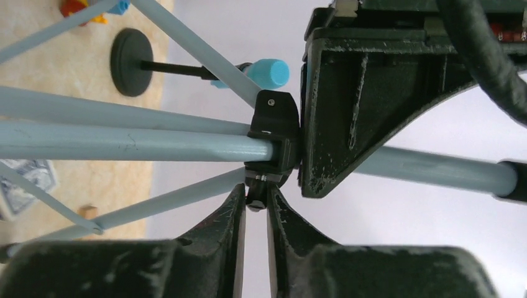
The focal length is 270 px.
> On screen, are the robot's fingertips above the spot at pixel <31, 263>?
Yes.
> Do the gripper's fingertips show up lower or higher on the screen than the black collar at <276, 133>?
Lower.
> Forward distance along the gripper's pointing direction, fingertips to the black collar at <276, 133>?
About 1.6 centimeters.
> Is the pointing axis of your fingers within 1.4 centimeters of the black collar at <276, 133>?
No.
